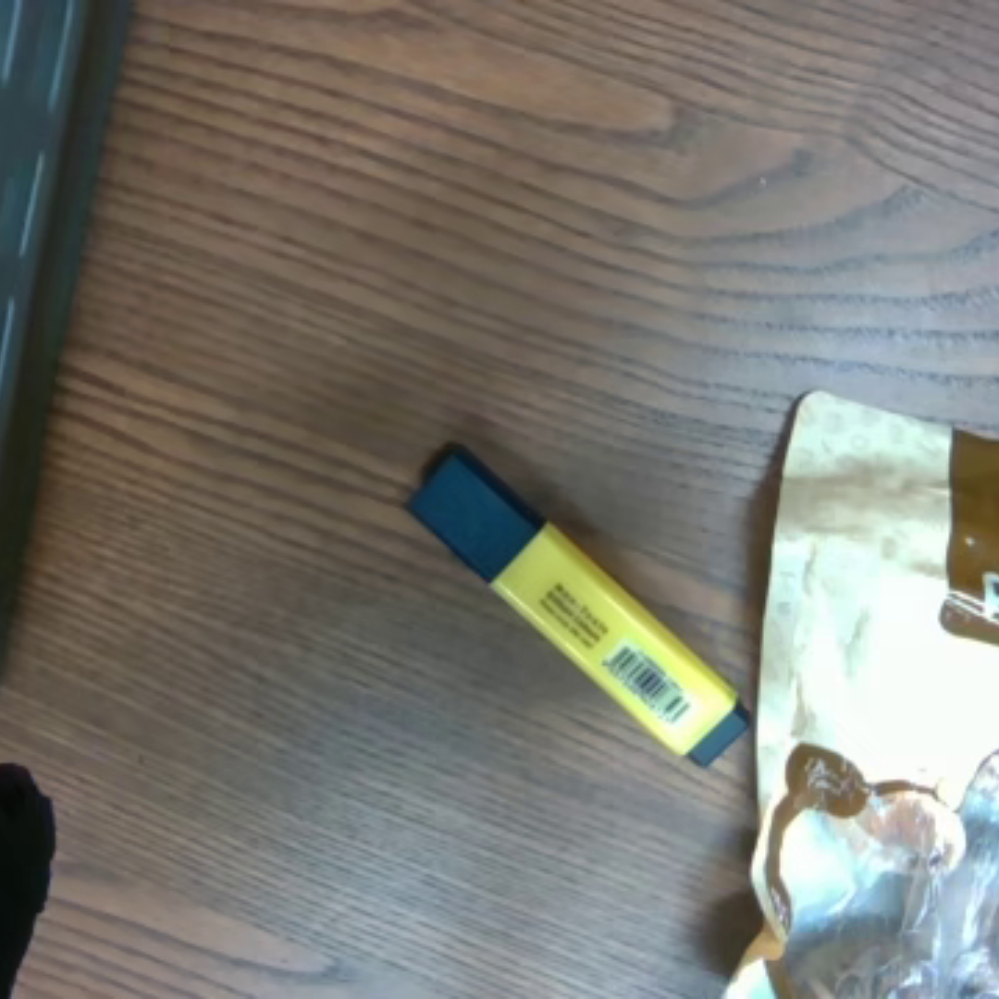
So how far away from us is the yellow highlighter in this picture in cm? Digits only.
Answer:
25.1
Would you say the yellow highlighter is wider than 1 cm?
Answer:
yes
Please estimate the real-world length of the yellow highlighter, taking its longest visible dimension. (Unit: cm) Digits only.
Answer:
11.4
